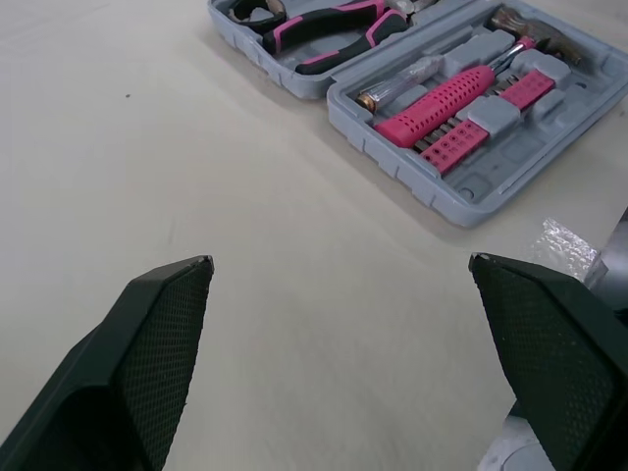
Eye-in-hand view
(1) So how much further back is pixel x=321, y=154 than pixel x=397, y=420, then? A rough figure will do.
Solution: The distance from the camera to pixel x=321, y=154 exceeds that to pixel x=397, y=420 by 7 centimeters.
(2) How far back from the lens is pixel x=263, y=409? A rough figure will do.
Solution: The distance between the lens and pixel x=263, y=409 is 15 centimeters.
(3) Which of these two is further from the camera: pixel x=428, y=420, pixel x=531, y=247?
Solution: In this photo, of pixel x=428, y=420 and pixel x=531, y=247, the more distant one is pixel x=531, y=247.
(4) Would you say pixel x=275, y=189 or pixel x=437, y=402 is farther from the camera?
Solution: Between pixel x=275, y=189 and pixel x=437, y=402, the object deeper in the scene is pixel x=275, y=189.
(5) Measure pixel x=397, y=420 to pixel x=263, y=409, straight line. A rough figure will do.
Solution: The estimated distance from pixel x=263, y=409 to pixel x=397, y=420 is 5 centimeters.
